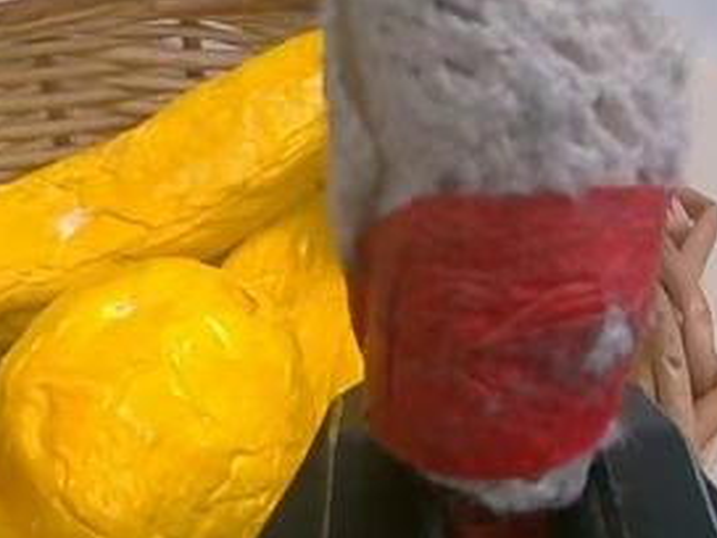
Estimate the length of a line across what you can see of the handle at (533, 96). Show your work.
True size ≈ 2.1 cm
Endpoints: (328, 96), (684, 96)
Apparent size = 684 - 328 = 356 px
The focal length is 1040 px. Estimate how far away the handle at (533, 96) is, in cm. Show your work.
Distance from the camera = focal length × true size / apparent size = 1040 × 2.1 / 356 = 6.1 cm
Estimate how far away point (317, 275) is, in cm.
20.6
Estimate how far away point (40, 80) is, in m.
0.249
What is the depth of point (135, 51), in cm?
25.7
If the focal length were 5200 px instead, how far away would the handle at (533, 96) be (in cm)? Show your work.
Distance from the camera = focal length × true size / apparent size = 5200 × 2.1 / 356 = 30.7 cm
